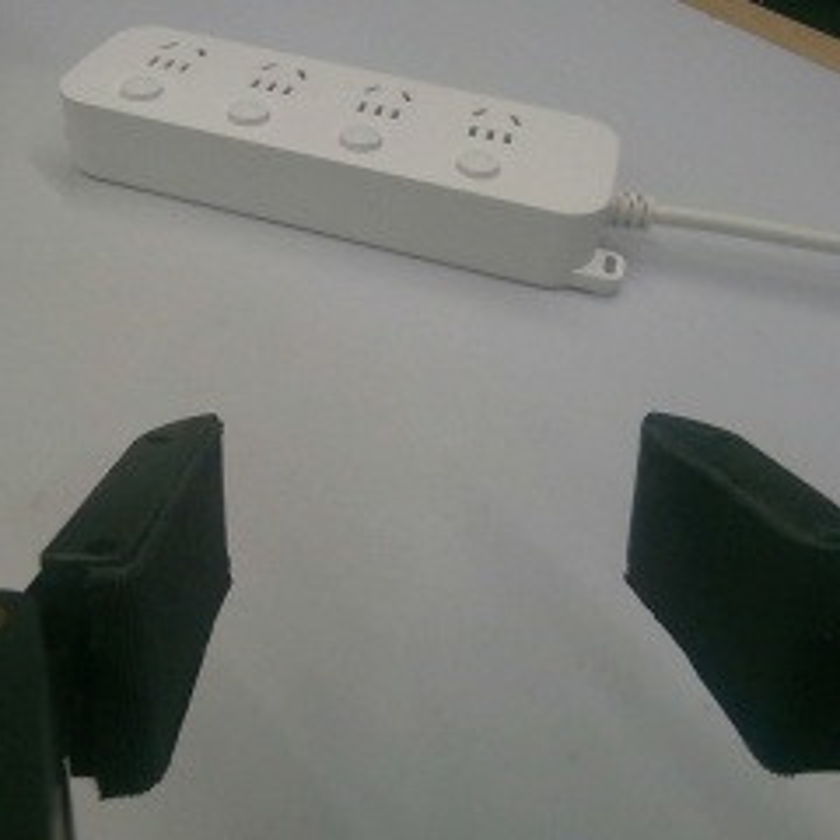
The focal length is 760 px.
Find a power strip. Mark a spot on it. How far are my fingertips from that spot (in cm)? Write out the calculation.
Where the fingertips would meet: at (409, 464), depth ≈ 11.2 cm
Power strip: at (439, 173), depth ≈ 25.3 cm
Forward = object depth − fingertip depth = 25.3 − 11.2 = 14.1 cm
Right of the fingertips ≈ 2.1 cm
Down from the fingertips ≈ -8.8 cm
Straight-line distance = √(forward² + right² + down²) = √(14.1² + 2.1² + (-8.8)²) = 16.8 cm
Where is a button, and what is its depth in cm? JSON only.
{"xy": [358, 138], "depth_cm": 26.0}
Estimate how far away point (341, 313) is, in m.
0.25
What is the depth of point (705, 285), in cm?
27.4
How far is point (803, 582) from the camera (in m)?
0.07
